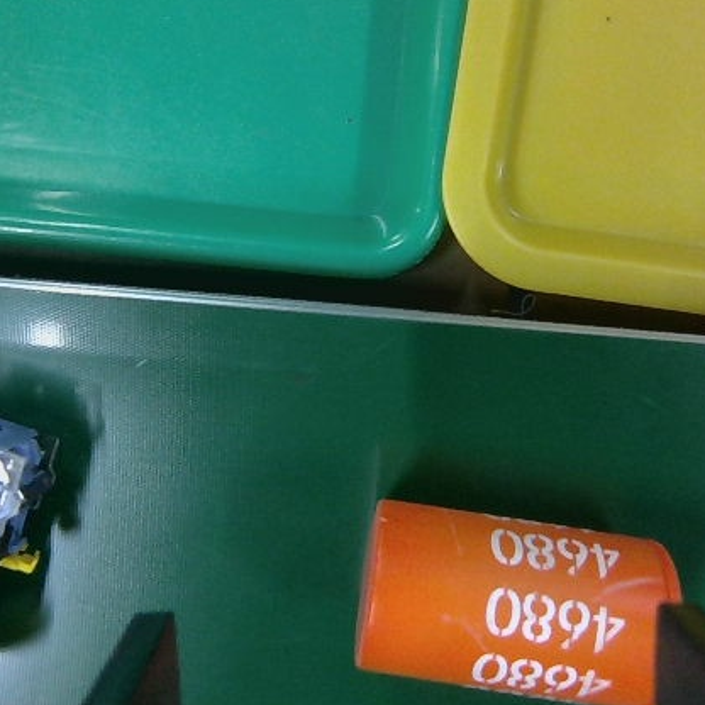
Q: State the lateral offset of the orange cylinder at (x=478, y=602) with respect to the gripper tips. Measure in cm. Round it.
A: Maybe 2 cm right.
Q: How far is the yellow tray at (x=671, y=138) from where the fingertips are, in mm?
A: The yellow tray at (x=671, y=138) is 210 mm away.
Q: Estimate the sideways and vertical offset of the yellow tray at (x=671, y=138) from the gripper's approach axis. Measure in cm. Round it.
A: It's 10 cm right and 12 cm up.
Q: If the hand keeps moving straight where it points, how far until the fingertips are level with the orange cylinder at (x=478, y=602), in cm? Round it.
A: About 4 cm.
